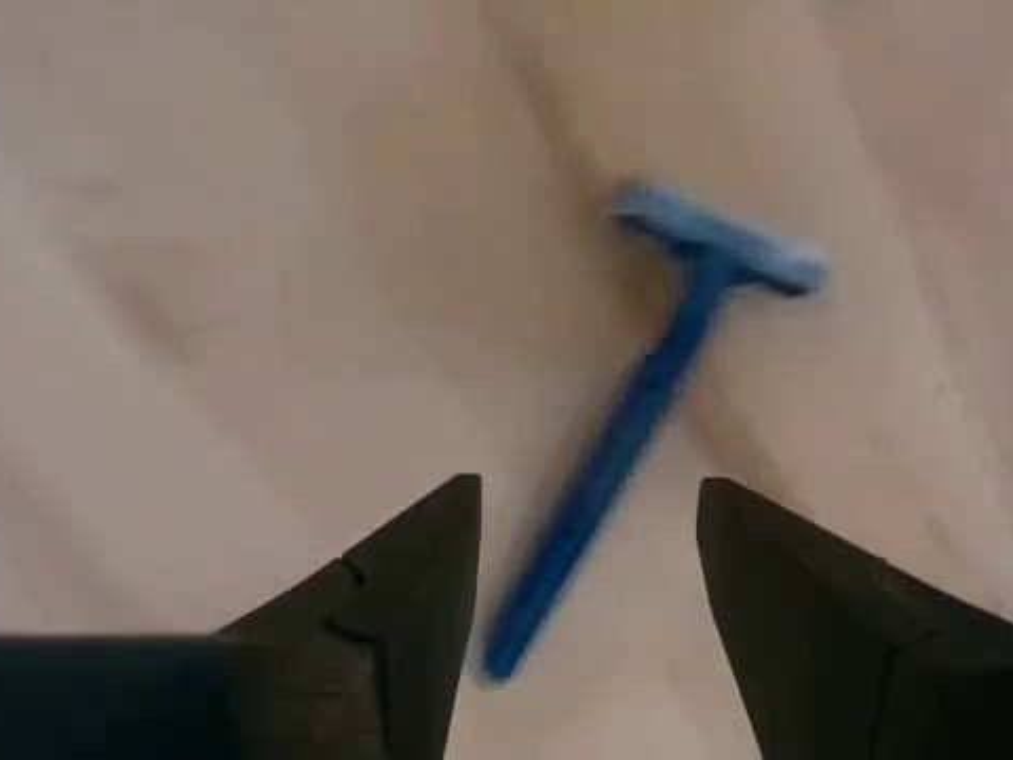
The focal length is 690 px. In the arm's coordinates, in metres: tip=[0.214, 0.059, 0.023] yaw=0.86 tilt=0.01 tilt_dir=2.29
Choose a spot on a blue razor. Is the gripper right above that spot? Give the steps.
Blue razor: at (655, 397)
Spot straight below the gripper: (591, 410)
Error right in the picture: about 0.012 m
Error up in the picture: about 0.004 m
Picture right, in the arm's axes = (cos(yaw), sin(yaw)) = (cos(0.86), sin(0.86)) = (0.652, 0.758)
Picture up, in the arm's axes = (-sin(yaw), cos(yaw)) = (-0.758, 0.652)
Move = error right * picture right + error up * picture up = 0.012 * (0.652, 0.758) + 0.004 * (-0.758, 0.652) = (0.005, 0.012) m
Target = tip + move = (0.214, 0.059) + (0.005, 0.012) = (0.219, 0.071) m
Distance to move = sqrt(0.005^2 + 0.012^2) = 0.013 m
Lined up (within 0.02 m)? 0.013 < 0.02, so yes
